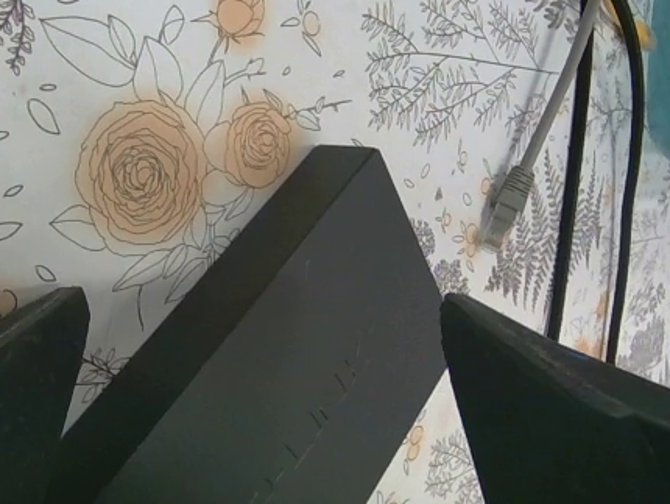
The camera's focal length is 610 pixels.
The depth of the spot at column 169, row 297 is 16.9 cm.
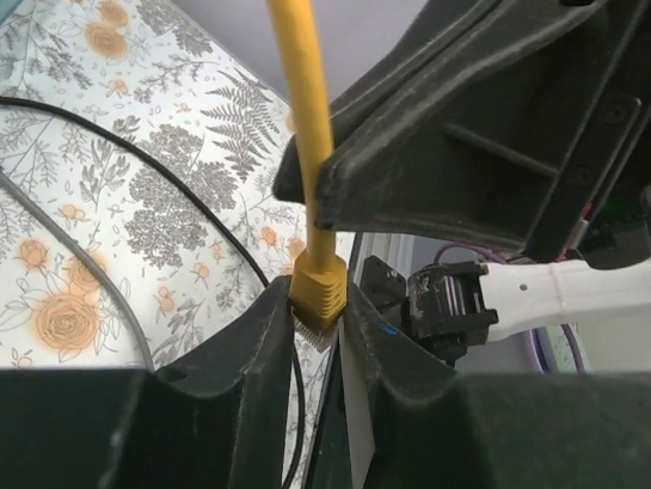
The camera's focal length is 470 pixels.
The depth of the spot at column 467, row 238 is 12.0 cm.
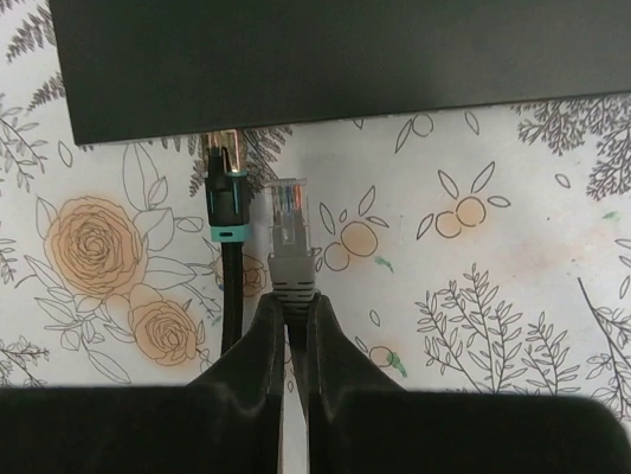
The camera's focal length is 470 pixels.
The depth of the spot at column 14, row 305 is 18.3 cm.
